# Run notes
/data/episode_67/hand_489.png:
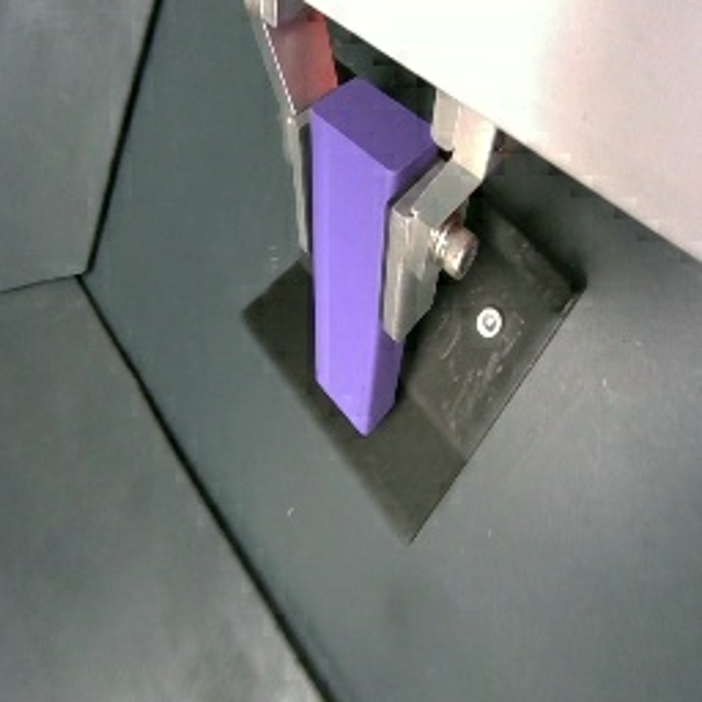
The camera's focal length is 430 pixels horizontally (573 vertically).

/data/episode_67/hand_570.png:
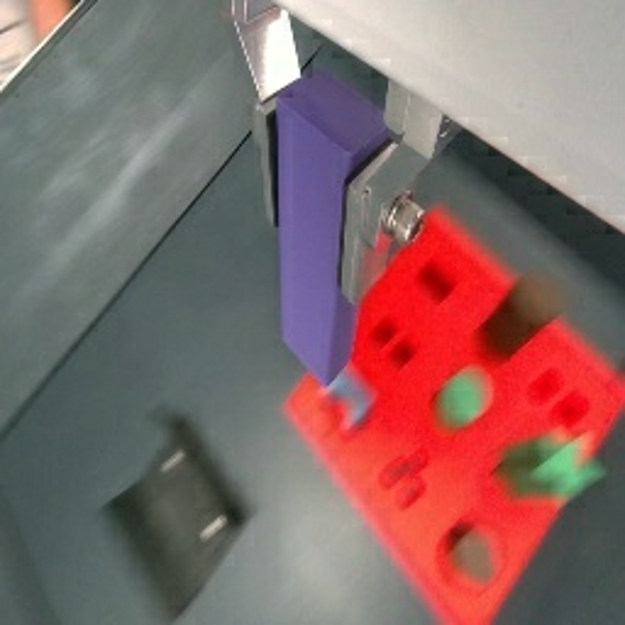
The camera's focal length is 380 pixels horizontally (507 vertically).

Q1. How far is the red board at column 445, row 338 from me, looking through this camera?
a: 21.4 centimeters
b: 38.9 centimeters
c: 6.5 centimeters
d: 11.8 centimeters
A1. b: 38.9 centimeters

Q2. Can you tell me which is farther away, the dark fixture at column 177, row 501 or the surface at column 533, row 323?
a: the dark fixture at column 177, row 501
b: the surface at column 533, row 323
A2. a: the dark fixture at column 177, row 501

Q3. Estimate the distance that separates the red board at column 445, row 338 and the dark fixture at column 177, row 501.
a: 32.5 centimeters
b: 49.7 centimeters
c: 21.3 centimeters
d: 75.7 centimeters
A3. a: 32.5 centimeters

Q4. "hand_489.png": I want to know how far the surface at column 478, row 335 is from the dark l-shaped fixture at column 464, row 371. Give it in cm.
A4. 1.4 centimeters

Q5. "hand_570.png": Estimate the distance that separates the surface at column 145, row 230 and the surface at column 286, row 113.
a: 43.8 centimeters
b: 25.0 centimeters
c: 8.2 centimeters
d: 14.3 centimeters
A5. a: 43.8 centimeters

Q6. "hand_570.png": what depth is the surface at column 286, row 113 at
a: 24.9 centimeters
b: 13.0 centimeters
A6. b: 13.0 centimeters

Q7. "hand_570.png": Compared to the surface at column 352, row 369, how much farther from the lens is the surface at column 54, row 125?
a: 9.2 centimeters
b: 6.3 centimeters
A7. b: 6.3 centimeters

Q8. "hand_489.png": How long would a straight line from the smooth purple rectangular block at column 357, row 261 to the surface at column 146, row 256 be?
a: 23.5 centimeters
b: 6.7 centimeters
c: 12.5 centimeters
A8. a: 23.5 centimeters

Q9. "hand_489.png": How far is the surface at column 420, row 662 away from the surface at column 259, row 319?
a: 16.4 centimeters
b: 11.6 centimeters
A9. a: 16.4 centimeters

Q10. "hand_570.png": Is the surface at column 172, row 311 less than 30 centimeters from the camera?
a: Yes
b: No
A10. b: No

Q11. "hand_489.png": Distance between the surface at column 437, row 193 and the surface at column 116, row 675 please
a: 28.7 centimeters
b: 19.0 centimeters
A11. a: 28.7 centimeters

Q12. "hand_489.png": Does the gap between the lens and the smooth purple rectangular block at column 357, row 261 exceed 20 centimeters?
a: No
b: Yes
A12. a: No

